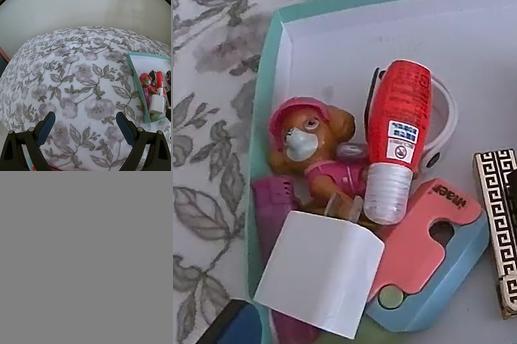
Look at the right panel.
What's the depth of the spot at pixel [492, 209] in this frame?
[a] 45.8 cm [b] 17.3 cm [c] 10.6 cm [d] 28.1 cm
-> [b]
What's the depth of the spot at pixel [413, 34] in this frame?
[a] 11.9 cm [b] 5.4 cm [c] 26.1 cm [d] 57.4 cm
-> [c]
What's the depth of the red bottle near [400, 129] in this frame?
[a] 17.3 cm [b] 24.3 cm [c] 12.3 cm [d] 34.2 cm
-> [a]
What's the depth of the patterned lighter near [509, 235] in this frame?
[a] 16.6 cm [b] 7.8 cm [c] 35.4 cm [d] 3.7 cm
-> [a]
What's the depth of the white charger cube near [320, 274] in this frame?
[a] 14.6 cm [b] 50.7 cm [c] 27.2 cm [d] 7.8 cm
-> [a]
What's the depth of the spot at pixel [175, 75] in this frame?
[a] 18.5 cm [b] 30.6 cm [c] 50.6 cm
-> [b]
